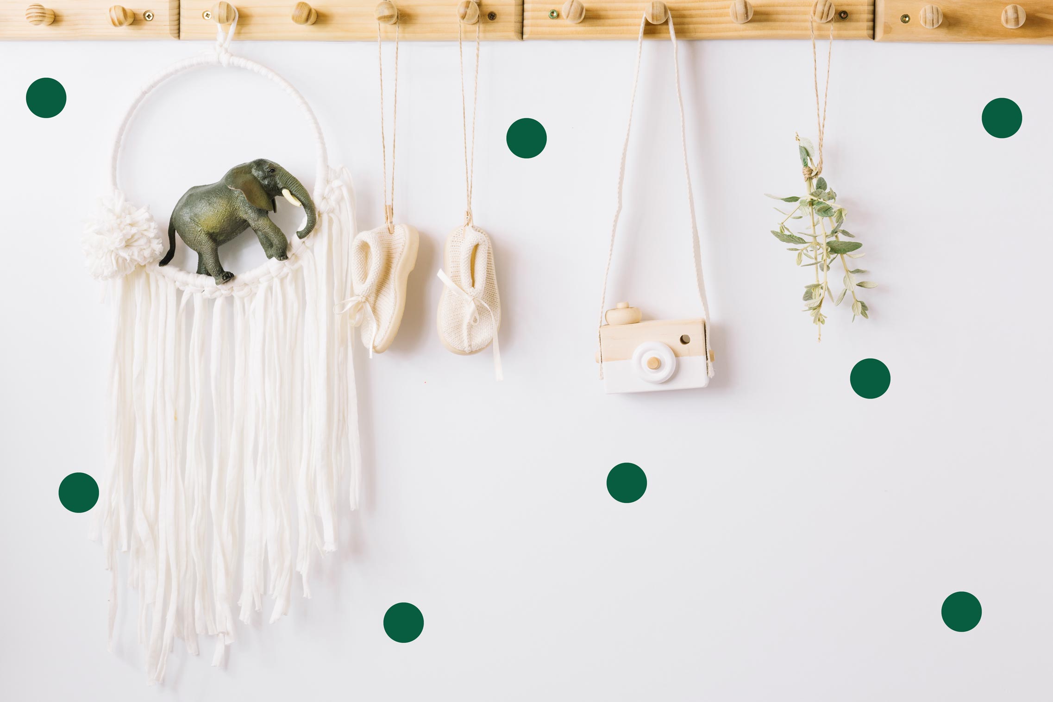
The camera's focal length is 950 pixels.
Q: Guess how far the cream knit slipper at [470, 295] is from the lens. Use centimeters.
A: 81.8 cm.
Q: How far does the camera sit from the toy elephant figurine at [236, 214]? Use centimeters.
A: 82.4 cm.
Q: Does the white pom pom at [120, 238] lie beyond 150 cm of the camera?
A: No.
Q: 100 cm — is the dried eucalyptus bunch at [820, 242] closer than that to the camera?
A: Yes.
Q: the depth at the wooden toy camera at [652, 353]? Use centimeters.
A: 80.8 cm.
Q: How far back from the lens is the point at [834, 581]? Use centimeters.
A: 84.5 cm.
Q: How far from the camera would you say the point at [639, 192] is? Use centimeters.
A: 84.8 cm.
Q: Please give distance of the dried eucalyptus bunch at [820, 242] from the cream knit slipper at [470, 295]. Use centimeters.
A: 31.1 cm.
